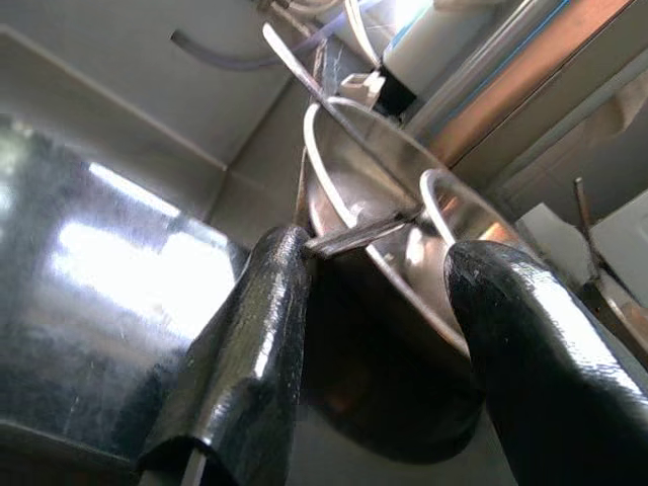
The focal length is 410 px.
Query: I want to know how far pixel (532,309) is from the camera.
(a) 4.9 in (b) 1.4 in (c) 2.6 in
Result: c
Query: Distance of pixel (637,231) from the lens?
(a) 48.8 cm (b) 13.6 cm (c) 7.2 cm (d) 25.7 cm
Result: a
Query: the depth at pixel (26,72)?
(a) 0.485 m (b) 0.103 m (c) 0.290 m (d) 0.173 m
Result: a
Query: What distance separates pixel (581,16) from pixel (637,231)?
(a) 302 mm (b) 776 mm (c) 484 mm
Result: a
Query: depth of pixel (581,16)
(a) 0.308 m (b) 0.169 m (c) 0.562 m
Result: a
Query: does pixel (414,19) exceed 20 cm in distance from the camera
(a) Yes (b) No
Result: a
